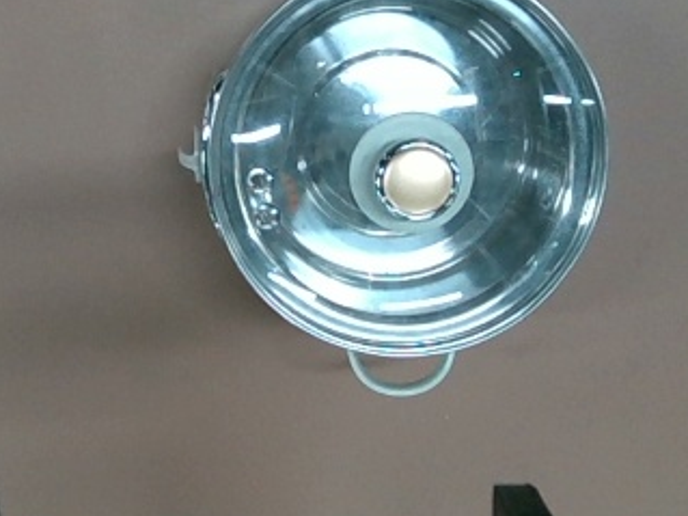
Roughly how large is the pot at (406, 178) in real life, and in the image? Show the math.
Physical size ≈ 24.5 cm
Edges: (265, 300), (547, 12)
Size in the image = sqrt((547 - 265)^2 + (300 - 12)^2) = 403 px
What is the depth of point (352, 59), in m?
0.564
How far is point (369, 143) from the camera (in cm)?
47.3
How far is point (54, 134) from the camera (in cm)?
62.7
